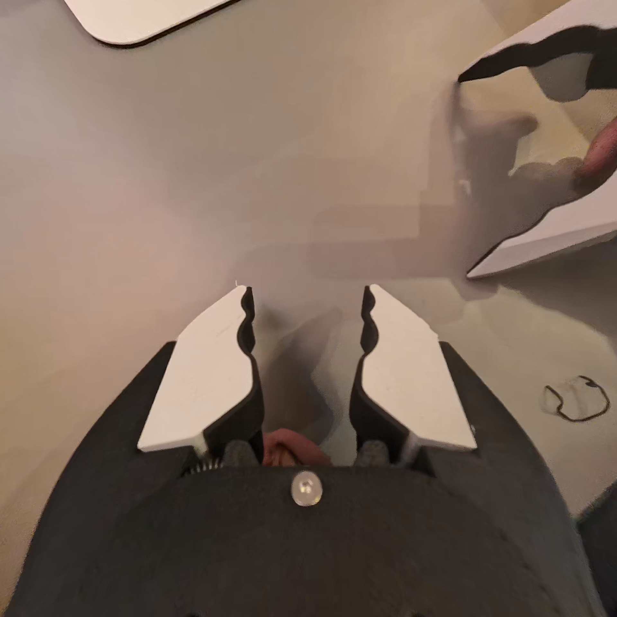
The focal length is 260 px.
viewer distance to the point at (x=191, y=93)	0.179 metres
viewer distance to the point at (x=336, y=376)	0.154 metres
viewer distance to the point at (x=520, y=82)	0.198 metres
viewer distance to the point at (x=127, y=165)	0.168 metres
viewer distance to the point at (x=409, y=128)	0.185 metres
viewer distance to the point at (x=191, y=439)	0.061 metres
